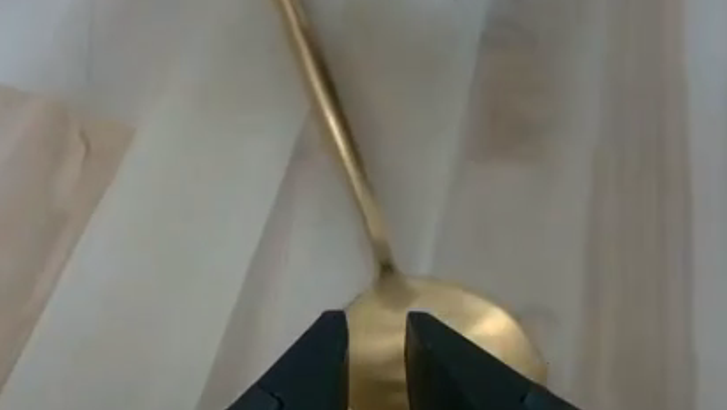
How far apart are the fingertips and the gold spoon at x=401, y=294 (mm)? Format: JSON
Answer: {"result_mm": 46}
